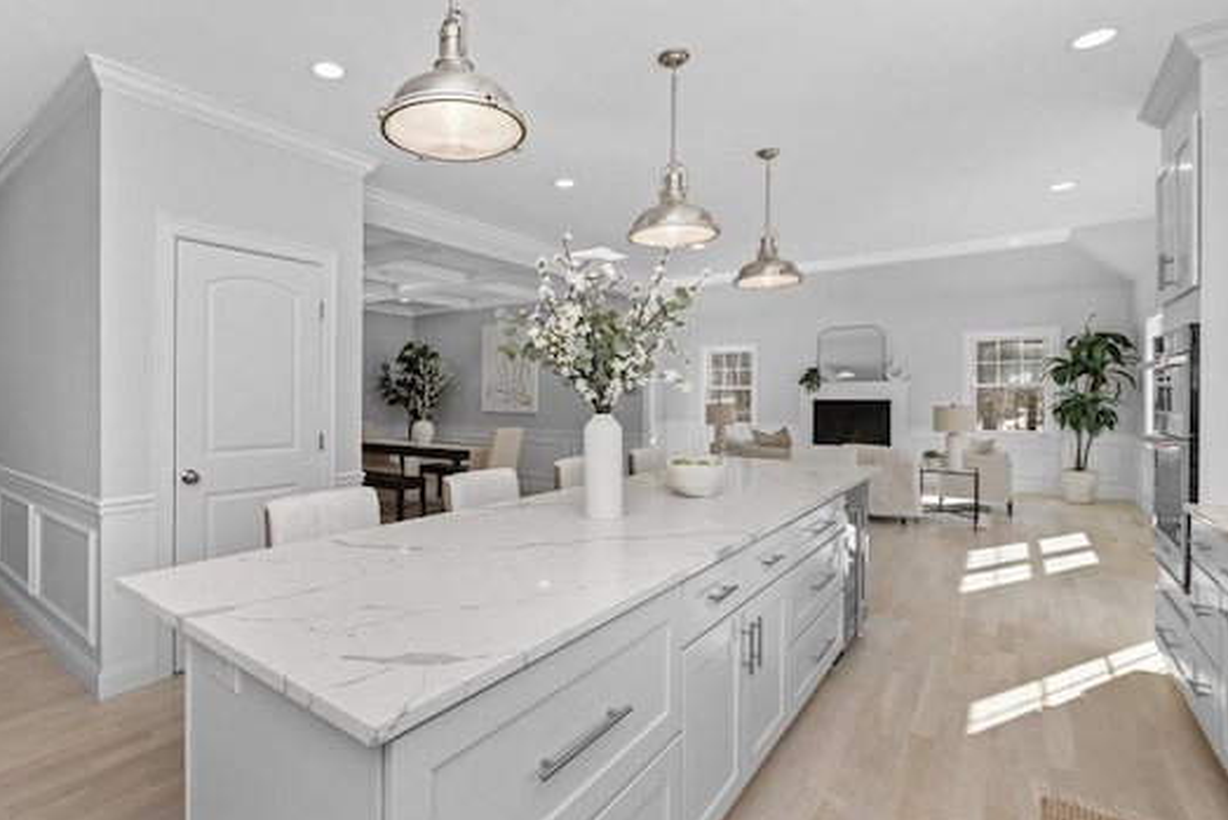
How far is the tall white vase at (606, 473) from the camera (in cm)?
224.2
